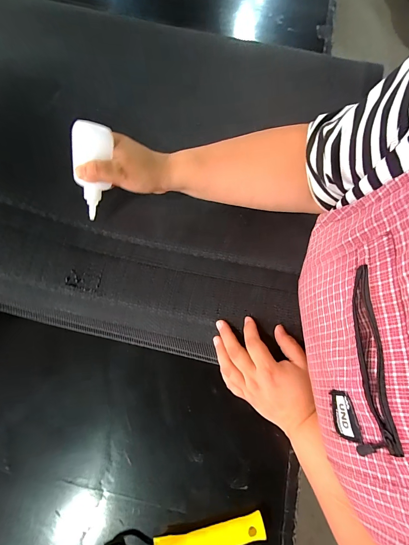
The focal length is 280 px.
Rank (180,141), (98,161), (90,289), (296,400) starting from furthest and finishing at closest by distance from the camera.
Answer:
(180,141)
(90,289)
(98,161)
(296,400)

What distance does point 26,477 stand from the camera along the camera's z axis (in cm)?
36.0

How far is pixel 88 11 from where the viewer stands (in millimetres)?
600

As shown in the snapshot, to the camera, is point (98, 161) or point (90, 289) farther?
point (90, 289)

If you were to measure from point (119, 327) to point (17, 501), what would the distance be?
241 millimetres

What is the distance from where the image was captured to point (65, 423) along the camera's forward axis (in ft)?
1.250

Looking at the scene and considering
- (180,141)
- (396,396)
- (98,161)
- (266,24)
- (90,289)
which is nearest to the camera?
(396,396)

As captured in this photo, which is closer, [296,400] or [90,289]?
[296,400]

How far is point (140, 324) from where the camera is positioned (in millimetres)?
406

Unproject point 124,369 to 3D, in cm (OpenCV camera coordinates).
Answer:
(-11.4, 14.0, 40.5)

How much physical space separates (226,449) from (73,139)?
1.434 feet

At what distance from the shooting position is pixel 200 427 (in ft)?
1.221

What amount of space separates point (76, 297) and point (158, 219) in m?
0.165

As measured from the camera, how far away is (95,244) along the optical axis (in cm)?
43.2

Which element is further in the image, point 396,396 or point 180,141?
point 180,141

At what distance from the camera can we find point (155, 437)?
0.371 metres

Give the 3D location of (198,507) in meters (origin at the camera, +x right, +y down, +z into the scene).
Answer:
(-0.007, 0.290, 0.332)

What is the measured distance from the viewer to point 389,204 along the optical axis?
20.8 centimetres

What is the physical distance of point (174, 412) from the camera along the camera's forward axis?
14.99 inches

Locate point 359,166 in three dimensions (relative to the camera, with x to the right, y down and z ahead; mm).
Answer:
(157, -105, 281)

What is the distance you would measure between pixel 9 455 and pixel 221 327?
32.1cm

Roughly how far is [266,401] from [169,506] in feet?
0.581

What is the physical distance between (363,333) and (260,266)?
21.3 centimetres
